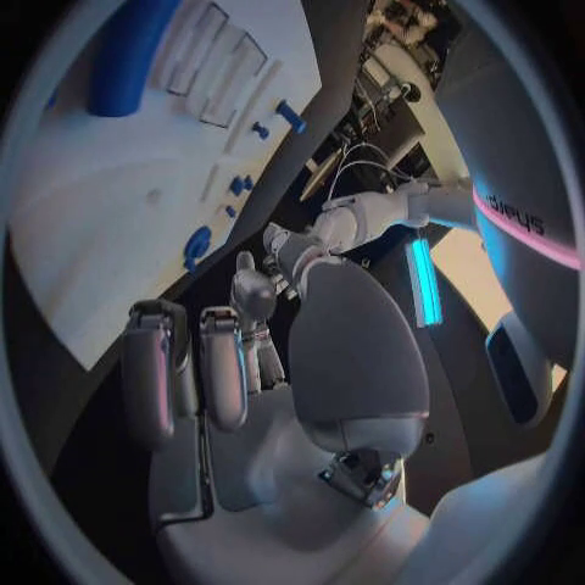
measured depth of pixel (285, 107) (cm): 16.8
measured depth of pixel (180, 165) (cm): 12.0
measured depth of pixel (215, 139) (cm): 13.6
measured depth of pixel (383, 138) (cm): 107.3
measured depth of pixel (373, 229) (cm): 37.8
